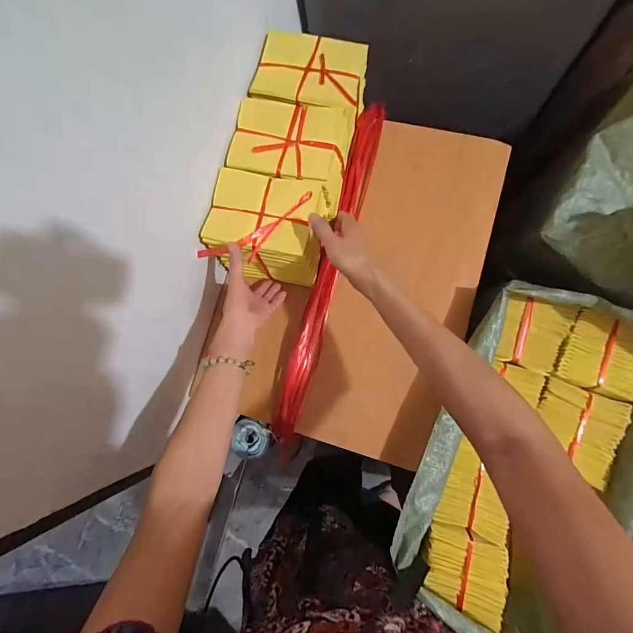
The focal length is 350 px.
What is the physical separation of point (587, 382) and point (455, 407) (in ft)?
1.176

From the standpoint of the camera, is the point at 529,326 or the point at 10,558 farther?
the point at 10,558

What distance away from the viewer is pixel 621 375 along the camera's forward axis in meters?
0.540

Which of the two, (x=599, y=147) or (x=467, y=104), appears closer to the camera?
(x=599, y=147)

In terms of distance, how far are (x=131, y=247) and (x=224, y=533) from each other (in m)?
1.248

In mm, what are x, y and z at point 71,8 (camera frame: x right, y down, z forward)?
(-238, -299, 335)

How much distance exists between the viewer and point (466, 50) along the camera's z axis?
0.680 metres

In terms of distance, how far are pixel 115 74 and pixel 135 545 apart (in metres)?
0.491

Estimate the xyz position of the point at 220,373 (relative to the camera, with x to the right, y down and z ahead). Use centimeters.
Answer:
(-12.3, 7.3, 44.1)

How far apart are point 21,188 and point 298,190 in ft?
1.065

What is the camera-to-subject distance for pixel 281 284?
61.9cm

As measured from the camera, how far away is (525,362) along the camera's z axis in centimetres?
56.9

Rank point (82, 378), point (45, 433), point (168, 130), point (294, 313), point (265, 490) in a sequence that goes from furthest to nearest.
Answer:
point (265, 490)
point (294, 313)
point (168, 130)
point (82, 378)
point (45, 433)

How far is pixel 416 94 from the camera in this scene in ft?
2.474

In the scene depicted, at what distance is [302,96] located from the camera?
53.2 cm

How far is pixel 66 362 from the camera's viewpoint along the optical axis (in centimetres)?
38.1

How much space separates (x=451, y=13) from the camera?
0.663 m

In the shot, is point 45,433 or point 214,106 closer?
point 45,433

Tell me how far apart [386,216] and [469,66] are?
363mm

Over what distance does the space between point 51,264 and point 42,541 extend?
1.715 metres

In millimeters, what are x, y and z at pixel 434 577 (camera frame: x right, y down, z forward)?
(183, 405, 537)

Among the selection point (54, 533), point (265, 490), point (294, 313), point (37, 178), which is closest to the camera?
point (37, 178)

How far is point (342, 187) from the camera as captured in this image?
0.622 metres
